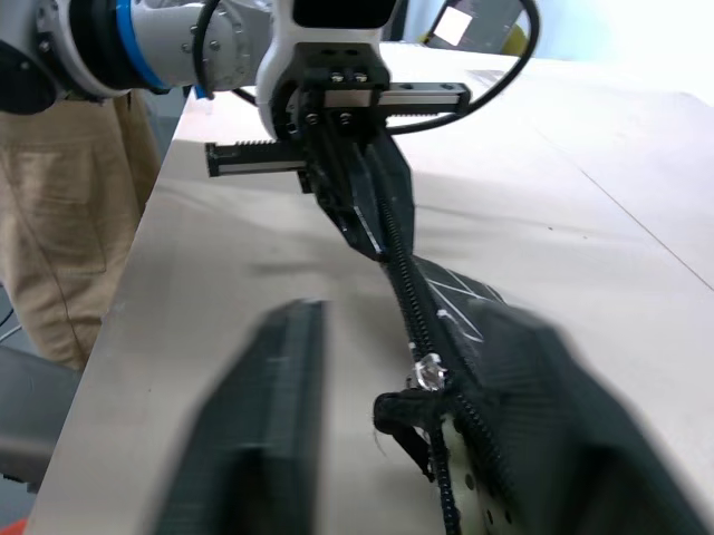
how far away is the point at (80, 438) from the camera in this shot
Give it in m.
From where the picture was taken, the point at (80, 438) is about 0.178 meters away.
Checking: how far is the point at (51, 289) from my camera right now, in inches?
The camera is separated from the point at (51, 289) by 29.1 inches.
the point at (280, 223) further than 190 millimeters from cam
yes
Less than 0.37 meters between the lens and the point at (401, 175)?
yes
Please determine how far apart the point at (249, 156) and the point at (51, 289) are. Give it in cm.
The segment joining the point at (249, 156) and the point at (51, 289) has a length of 72.6 centimeters.
